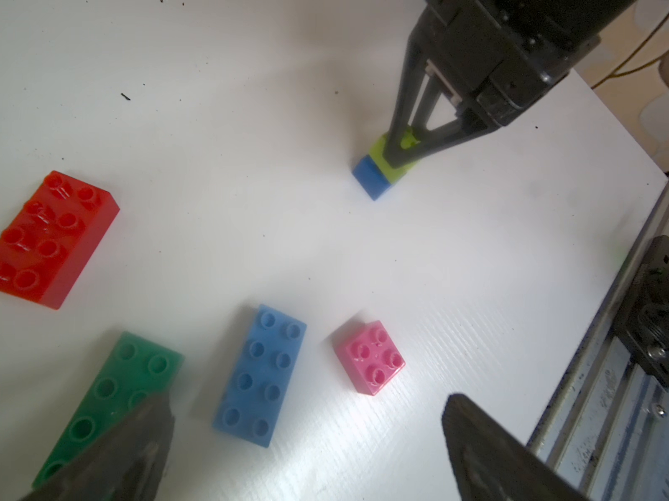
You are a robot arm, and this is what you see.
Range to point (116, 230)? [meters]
The depth is 0.159 m.
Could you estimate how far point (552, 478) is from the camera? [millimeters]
It's roughly 66 mm from the lens.
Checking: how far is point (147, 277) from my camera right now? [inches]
Approximately 6.2 in.
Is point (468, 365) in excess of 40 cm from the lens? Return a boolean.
False
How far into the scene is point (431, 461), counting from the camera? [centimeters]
Its depth is about 19.4 cm.
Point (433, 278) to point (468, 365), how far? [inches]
Approximately 2.7 in.
